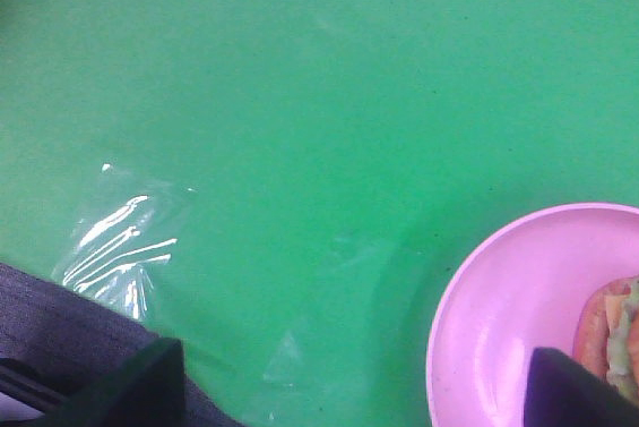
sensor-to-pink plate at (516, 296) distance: 34.4 centimeters
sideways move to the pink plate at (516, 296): right 9.8 centimeters
